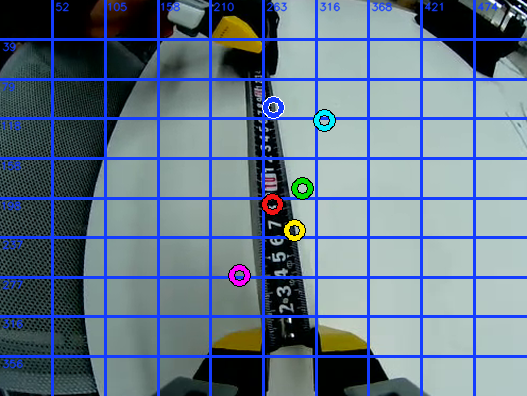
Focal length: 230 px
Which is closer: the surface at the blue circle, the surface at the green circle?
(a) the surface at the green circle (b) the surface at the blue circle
(a) the surface at the green circle
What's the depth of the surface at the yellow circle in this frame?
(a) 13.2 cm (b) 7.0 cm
(a) 13.2 cm
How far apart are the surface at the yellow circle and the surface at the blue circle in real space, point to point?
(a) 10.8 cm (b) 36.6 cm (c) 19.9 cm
(a) 10.8 cm
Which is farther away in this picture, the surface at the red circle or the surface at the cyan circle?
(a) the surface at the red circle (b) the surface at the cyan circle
(b) the surface at the cyan circle
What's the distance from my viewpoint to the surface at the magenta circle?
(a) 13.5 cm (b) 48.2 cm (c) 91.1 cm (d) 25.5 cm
(a) 13.5 cm
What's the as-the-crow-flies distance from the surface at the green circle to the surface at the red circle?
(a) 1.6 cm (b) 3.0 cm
(b) 3.0 cm
